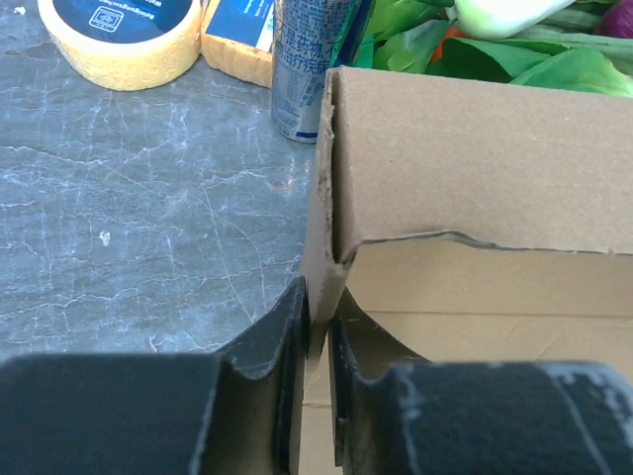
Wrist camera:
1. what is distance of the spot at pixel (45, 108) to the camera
0.28 m.
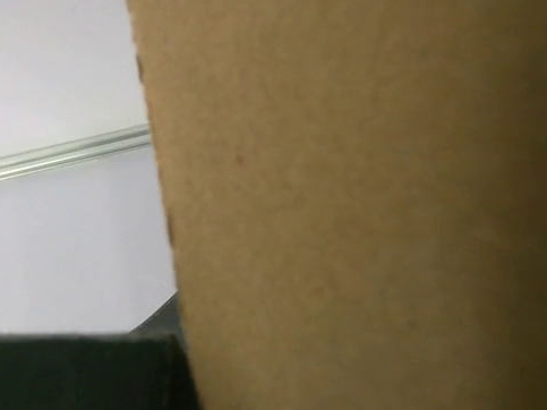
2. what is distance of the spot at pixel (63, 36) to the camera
0.49 m.
